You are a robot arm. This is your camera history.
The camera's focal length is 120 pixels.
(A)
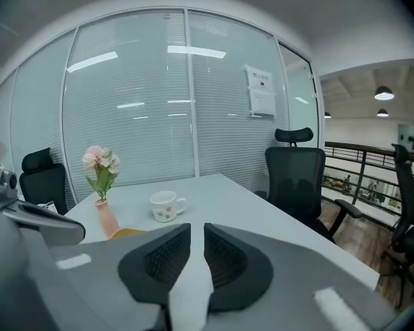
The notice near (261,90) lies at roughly 0.953 meters from the camera.
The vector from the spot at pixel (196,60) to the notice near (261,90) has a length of 0.648 meters.
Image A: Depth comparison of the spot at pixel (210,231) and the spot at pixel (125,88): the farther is the spot at pixel (125,88).
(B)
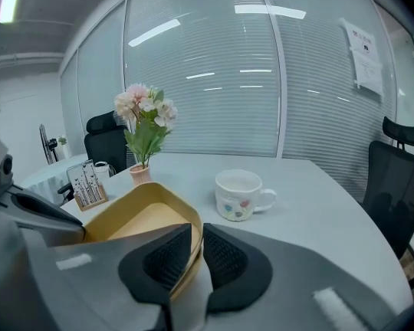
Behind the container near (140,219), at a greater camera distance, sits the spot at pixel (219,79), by 0.420 meters.
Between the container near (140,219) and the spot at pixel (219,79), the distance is 0.715 meters.
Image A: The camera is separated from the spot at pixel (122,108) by 0.651 meters.
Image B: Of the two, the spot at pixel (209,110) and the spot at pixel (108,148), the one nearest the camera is the spot at pixel (209,110).
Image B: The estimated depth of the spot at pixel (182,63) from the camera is 0.560 meters.
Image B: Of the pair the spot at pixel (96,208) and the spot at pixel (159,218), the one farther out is the spot at pixel (96,208).
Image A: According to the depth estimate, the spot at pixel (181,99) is 0.772 meters from the camera.
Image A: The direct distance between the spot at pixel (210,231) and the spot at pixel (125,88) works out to 1.000 meters.
